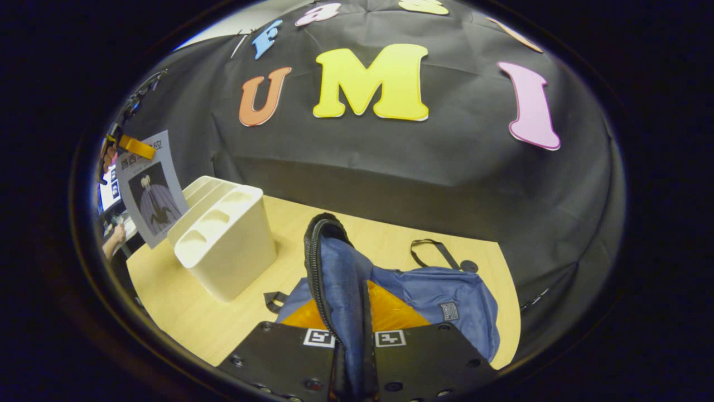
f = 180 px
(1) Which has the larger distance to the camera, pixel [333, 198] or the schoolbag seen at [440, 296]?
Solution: pixel [333, 198]
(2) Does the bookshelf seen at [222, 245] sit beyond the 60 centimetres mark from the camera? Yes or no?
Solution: no
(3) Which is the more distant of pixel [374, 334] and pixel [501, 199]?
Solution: pixel [501, 199]
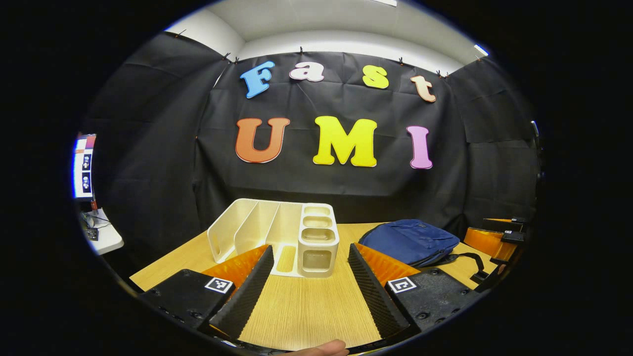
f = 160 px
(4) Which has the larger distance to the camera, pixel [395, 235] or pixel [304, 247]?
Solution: pixel [395, 235]
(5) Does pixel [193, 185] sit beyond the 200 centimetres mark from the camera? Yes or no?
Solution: no
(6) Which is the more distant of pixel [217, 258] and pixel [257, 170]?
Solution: pixel [257, 170]
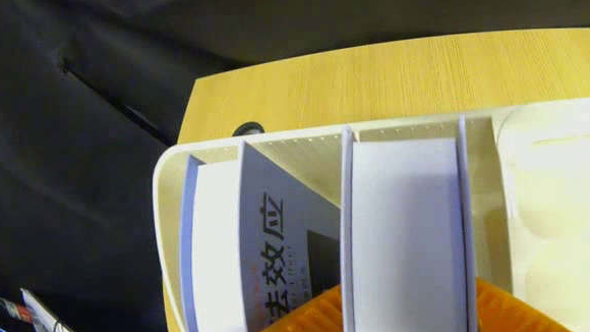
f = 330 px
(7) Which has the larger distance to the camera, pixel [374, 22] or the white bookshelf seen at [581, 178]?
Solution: pixel [374, 22]
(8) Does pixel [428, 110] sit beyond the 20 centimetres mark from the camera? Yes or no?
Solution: yes
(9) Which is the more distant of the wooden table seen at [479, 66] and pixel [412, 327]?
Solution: wooden table seen at [479, 66]
